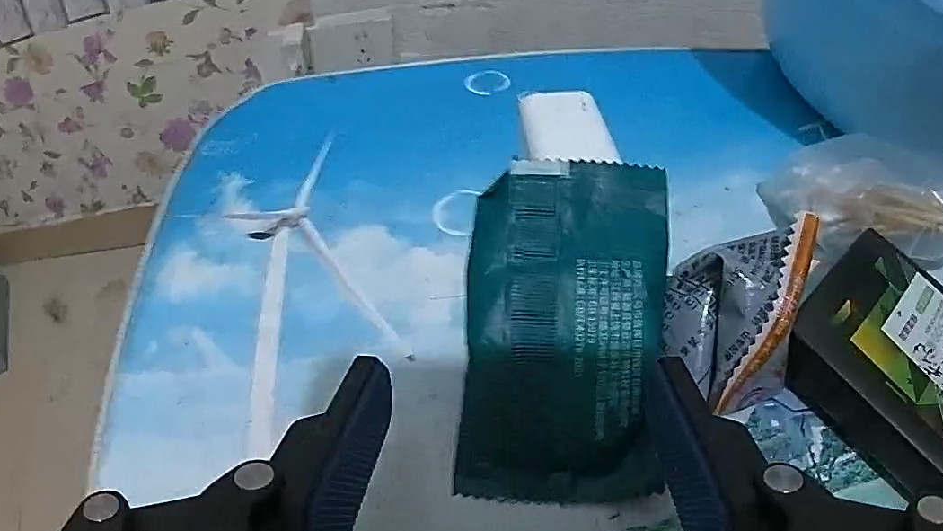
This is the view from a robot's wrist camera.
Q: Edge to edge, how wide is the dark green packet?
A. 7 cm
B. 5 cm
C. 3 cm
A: B
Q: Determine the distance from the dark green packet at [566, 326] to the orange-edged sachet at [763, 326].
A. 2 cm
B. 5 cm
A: B
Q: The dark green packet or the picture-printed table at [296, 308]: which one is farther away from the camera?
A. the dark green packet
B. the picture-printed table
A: B
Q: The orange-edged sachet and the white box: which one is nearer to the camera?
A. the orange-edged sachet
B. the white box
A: A
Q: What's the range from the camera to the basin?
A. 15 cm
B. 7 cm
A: A
